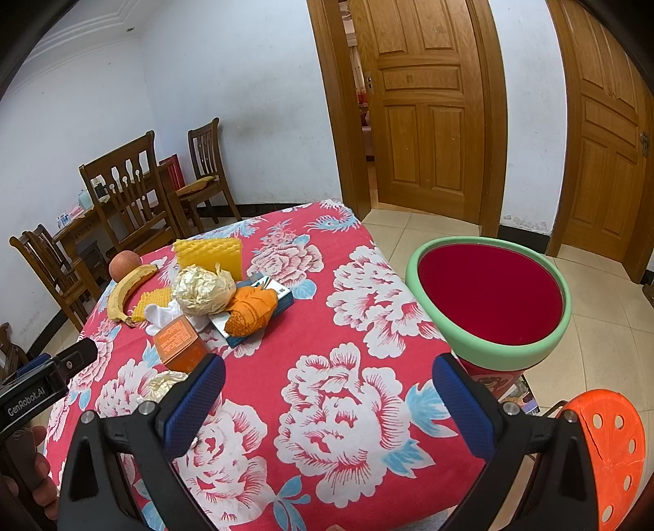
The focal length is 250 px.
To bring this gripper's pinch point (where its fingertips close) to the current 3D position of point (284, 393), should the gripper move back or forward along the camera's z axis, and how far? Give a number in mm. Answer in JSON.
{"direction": "forward", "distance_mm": 68}

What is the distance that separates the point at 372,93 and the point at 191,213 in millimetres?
1517

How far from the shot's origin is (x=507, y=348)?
0.200 m

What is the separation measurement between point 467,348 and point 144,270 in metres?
0.519

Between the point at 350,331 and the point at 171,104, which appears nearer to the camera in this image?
the point at 350,331

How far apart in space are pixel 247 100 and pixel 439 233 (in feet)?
5.172

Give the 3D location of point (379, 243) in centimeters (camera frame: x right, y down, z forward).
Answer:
(29.9, -23.5, 140.5)

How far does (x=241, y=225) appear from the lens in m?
0.505

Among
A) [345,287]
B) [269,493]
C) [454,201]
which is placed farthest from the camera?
[454,201]

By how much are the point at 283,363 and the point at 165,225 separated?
1292 millimetres

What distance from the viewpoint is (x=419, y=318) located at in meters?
0.238

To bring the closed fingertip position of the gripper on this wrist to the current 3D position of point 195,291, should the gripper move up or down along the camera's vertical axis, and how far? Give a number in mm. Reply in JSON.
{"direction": "up", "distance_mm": 29}

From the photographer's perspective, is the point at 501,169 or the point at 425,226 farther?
the point at 425,226

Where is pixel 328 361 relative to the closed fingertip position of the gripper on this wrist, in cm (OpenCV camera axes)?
(0.0, 3.3, 8.9)

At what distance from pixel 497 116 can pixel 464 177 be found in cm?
51.8

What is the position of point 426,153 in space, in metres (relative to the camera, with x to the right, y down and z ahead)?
(0.637, -0.845, 1.372)

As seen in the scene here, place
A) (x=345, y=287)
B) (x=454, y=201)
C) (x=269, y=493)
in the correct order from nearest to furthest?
1. (x=269, y=493)
2. (x=345, y=287)
3. (x=454, y=201)

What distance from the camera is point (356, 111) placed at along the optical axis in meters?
1.277

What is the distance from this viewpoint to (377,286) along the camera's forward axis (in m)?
0.286

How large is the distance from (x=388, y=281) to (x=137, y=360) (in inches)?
13.11

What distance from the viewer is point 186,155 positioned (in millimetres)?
1850

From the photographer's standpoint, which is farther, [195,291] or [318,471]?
[195,291]

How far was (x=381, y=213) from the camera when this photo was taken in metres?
1.700

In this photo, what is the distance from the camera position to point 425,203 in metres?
1.591

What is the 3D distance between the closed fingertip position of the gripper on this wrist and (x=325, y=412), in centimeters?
8.2

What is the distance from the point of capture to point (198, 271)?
0.241 metres

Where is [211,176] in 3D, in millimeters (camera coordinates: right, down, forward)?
(-935, -873, 1740)
